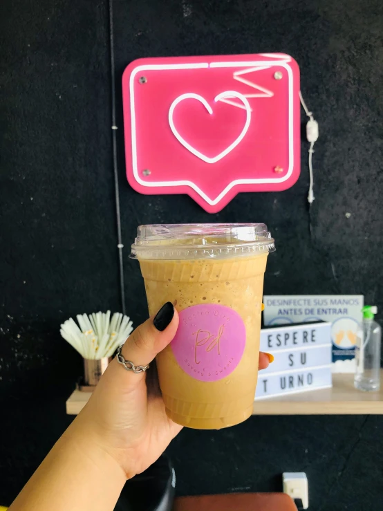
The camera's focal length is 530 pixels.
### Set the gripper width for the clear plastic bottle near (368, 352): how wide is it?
about 5.0 centimetres

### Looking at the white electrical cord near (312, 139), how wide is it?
about 0.6 centimetres

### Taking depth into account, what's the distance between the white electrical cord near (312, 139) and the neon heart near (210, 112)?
about 22.1 centimetres

